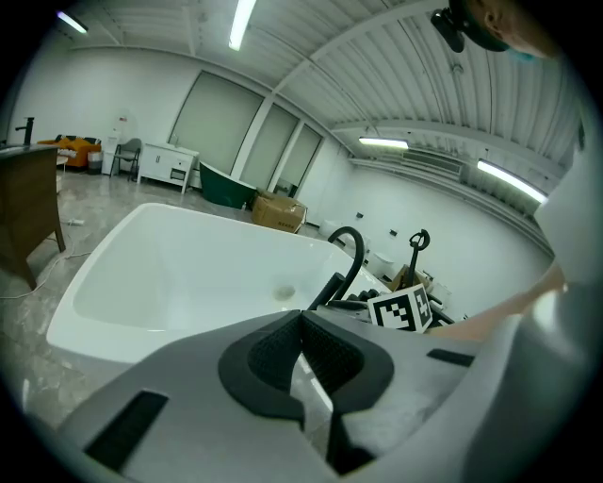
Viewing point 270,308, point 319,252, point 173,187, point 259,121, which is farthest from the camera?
point 259,121

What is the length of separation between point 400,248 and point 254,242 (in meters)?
3.496

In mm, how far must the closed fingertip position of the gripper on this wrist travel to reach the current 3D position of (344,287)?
308

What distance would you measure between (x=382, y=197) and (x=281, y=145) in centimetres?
306.3

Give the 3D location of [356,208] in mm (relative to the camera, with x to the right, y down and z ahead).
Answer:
(1694, -1003, 4155)

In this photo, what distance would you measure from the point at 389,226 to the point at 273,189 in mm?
3226

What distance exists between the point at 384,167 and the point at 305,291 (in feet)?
12.735

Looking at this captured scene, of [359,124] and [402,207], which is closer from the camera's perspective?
[359,124]

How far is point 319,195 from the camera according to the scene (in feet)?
14.539

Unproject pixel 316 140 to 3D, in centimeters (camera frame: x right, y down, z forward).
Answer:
(42.2, -292.3, 358.5)

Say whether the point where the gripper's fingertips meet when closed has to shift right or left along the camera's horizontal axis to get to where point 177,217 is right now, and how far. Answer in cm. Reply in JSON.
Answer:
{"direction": "left", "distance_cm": 63.5}

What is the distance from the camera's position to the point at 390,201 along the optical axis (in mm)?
3379

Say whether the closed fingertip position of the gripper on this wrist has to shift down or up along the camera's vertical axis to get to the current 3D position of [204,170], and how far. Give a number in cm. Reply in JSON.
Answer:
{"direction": "up", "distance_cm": 137.3}

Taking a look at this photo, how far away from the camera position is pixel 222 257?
30.99 inches

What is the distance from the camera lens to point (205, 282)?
0.766 meters

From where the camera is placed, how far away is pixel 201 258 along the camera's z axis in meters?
0.715

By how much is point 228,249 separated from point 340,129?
3869mm

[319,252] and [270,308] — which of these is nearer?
[270,308]

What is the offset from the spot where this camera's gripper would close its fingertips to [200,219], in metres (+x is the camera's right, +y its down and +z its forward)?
(-0.546, -0.172, 0.551)

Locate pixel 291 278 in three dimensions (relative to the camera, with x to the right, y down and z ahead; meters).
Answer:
(-0.080, 0.303, 1.132)

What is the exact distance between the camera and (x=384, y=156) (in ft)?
10.765

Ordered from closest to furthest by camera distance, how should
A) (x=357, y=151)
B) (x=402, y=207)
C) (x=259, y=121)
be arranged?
(x=259, y=121)
(x=402, y=207)
(x=357, y=151)

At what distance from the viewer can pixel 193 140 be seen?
2.239m

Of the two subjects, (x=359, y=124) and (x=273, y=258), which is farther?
(x=359, y=124)

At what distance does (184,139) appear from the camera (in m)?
2.120

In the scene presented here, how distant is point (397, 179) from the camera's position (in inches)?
128.54

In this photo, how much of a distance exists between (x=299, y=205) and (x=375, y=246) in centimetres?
238.7
